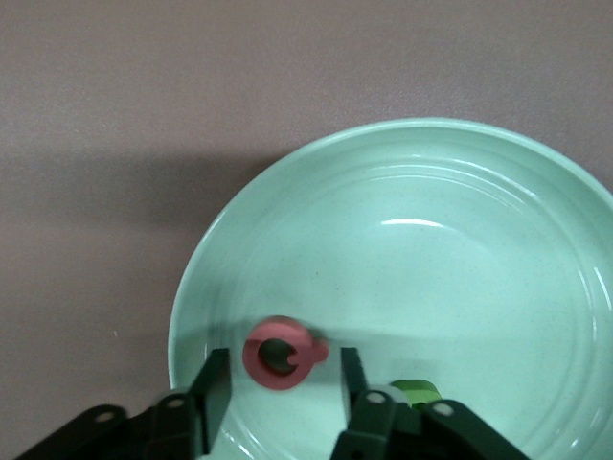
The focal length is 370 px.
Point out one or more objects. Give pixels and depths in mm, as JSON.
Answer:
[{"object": "green letter", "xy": [414, 391], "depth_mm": 164}, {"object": "pink round letter", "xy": [257, 364], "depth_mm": 163}, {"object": "mint green plate", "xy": [460, 259], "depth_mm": 160}]

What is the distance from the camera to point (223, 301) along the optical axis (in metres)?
0.161

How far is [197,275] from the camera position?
15.1 cm

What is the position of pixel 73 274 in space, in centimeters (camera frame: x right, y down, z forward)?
(-11.1, 2.0, 17.3)

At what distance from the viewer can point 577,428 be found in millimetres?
161

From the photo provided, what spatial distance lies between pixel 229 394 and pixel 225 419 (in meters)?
0.022

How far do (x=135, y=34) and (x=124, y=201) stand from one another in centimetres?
7.1

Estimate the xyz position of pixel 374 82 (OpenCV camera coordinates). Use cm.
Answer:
(2.8, -6.2, 15.4)

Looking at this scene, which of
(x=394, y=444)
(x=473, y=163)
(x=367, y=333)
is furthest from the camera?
(x=367, y=333)

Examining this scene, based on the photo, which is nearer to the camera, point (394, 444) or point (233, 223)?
point (394, 444)

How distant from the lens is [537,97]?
0.153 metres

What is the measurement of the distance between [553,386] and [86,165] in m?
0.232

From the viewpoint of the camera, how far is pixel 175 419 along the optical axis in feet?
0.347

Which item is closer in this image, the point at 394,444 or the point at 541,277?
the point at 394,444

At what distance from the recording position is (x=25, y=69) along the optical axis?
0.519 ft

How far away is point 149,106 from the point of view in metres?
0.159

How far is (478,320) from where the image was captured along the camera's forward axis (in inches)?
6.46

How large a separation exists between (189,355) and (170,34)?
0.136m
